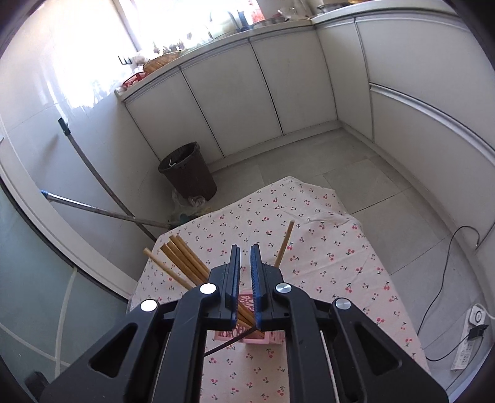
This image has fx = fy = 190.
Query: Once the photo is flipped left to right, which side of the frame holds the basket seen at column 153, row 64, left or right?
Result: Right.
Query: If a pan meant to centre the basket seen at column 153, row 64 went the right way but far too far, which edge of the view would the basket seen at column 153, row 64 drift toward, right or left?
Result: Right.
